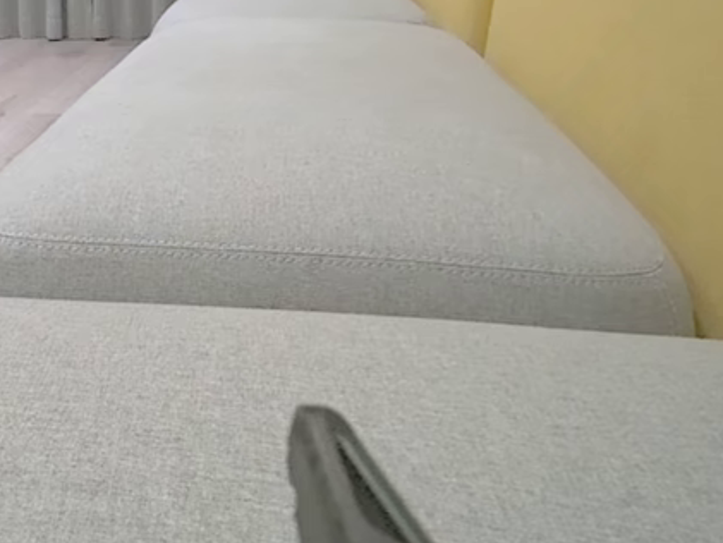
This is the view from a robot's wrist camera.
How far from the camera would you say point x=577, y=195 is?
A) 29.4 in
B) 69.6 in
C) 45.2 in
A) 29.4 in
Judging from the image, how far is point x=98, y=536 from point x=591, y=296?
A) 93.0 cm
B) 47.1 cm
B) 47.1 cm
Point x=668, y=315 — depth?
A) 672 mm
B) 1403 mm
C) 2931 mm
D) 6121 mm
A) 672 mm
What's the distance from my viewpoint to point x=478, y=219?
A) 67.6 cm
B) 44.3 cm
A) 67.6 cm
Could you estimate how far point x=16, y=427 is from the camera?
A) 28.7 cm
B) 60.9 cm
A) 28.7 cm
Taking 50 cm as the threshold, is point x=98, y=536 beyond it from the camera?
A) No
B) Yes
A) No
